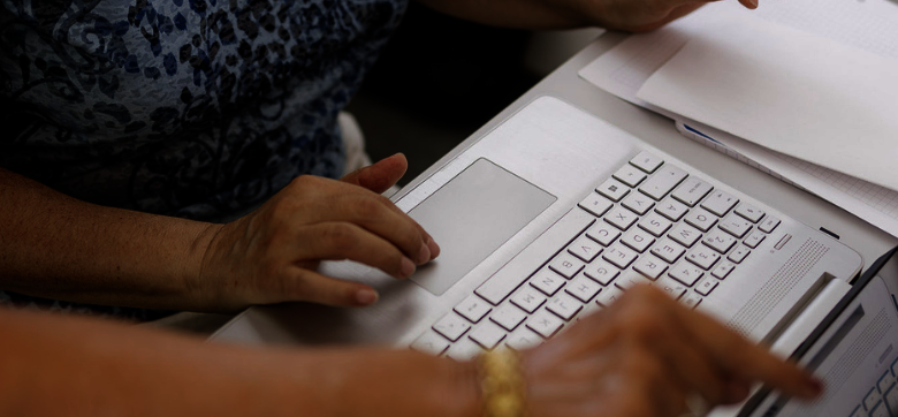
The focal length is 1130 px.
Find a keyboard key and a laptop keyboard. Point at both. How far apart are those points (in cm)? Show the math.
Keyboard key: at (534, 256), depth: about 70.6 cm
Laptop keyboard: at (609, 259), depth: about 70.0 cm
Difference in the image plane: about 4.6 cm
Depth difference = 70.6 - 70.0 = 0.6 cm
Straight-line distance = sqrt(difference in the image plane^2 + depth difference^2) = sqrt(4.6^2 + 0.6^2) = 4.6 cm
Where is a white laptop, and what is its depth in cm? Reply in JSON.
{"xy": [572, 249], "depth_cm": 70.7}
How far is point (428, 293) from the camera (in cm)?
69.1
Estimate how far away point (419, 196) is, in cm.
74.9
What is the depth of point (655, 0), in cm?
82.7
